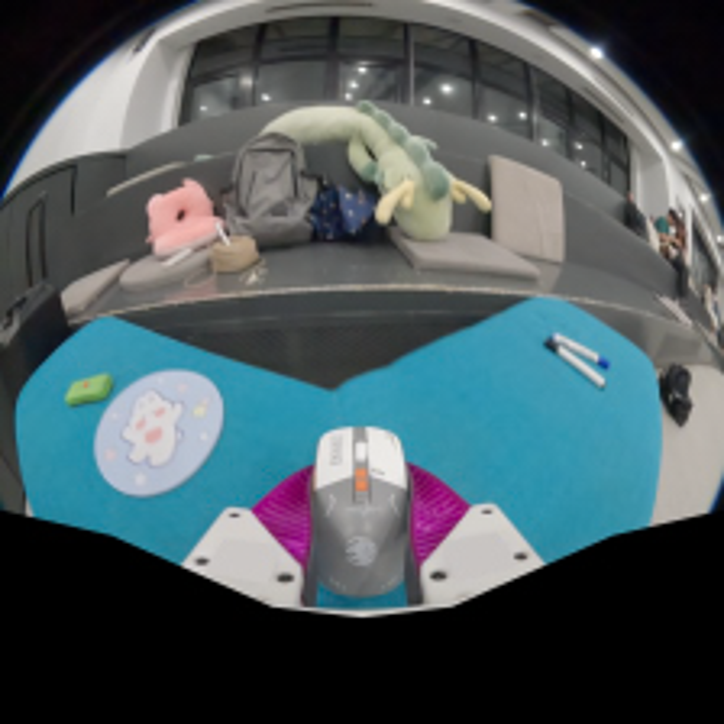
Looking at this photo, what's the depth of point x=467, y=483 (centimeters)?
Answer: 23.3 centimeters
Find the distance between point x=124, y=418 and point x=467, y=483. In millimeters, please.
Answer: 408 millimeters
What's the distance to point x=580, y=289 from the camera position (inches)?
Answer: 31.5 inches
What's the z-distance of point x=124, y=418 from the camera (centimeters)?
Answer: 25.9 centimeters
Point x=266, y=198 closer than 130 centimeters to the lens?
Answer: yes
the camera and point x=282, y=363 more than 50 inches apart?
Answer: no
